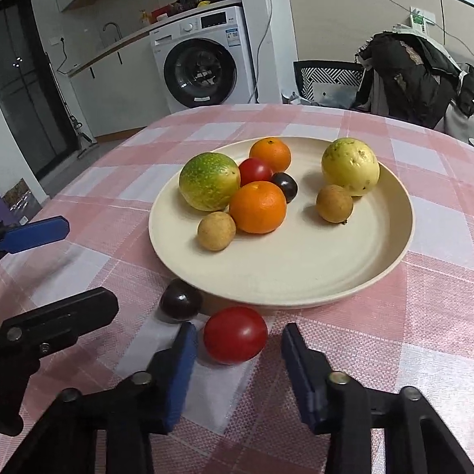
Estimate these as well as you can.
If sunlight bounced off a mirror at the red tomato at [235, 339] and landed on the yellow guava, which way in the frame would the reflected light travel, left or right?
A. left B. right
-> B. right
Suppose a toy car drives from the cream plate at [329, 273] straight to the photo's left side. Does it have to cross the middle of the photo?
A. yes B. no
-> A. yes
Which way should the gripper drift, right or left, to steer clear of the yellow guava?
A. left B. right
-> A. left
